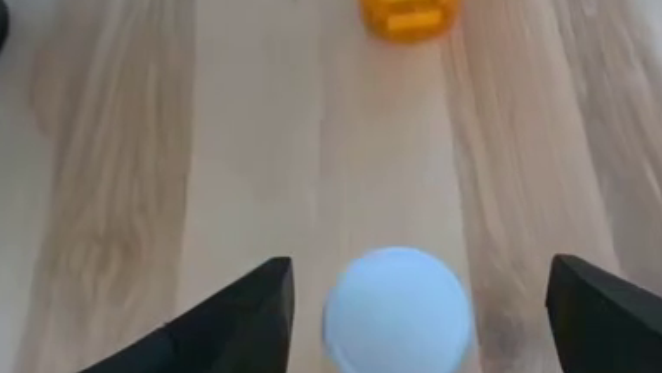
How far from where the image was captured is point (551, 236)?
6.45 inches

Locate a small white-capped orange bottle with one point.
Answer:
(399, 325)

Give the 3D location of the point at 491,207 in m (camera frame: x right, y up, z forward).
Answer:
(0.050, -0.006, 0.171)

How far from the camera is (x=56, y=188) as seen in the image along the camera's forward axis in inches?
7.69

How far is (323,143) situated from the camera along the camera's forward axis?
0.189 meters

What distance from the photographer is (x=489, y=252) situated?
164 millimetres

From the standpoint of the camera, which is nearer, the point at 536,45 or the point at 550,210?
the point at 550,210

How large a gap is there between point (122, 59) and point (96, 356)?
0.110 metres

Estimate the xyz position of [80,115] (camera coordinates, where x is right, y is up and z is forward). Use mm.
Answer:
(-90, 26, 208)

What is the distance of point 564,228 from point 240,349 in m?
0.122

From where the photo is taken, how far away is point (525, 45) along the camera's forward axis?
0.643 feet

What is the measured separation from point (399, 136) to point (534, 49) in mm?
60

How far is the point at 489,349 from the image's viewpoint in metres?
0.152

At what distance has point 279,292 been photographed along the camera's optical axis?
0.300ft

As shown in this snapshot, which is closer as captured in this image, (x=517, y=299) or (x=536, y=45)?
(x=517, y=299)

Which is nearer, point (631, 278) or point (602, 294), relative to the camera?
point (602, 294)

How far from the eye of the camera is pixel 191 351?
68 mm

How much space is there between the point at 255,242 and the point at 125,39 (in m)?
0.104
